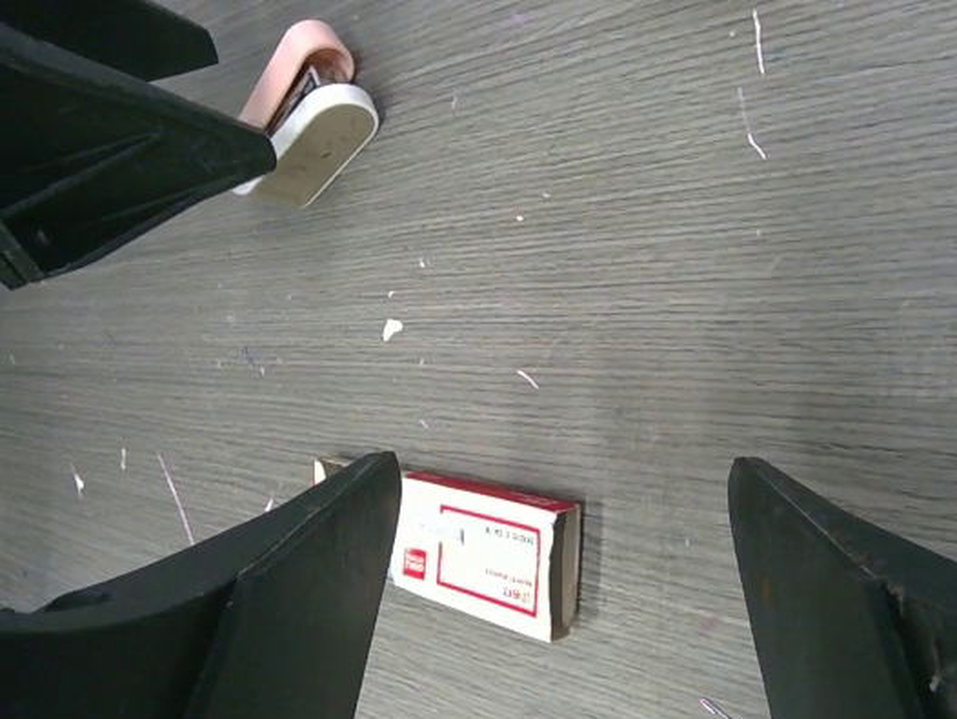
(1) Measured only along the gripper's pointing direction, how far away from the fingertips is the red label at (x=413, y=559)?
Solution: Roughly 2.7 cm.
(2) Measured only along the gripper's pointing direction, how far away from the fingertips is the box at (x=483, y=550)?
Solution: Roughly 2.2 cm.
(3) Need the left-right offset of the red label at (x=413, y=559) wrt the fingertips.
Solution: About 5.1 cm left.
(4) Operator check: the box at (x=483, y=550) left or right of TCP?
Solution: Hmm, left.
